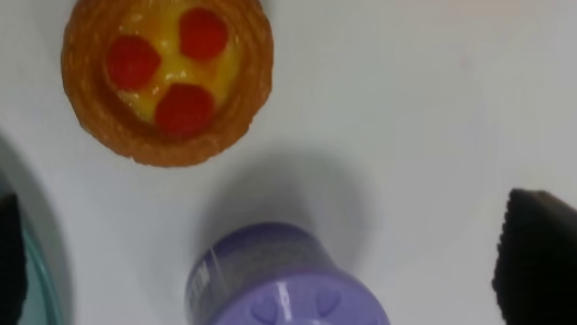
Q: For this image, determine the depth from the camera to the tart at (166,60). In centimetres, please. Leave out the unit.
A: 21.7
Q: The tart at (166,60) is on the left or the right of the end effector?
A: left
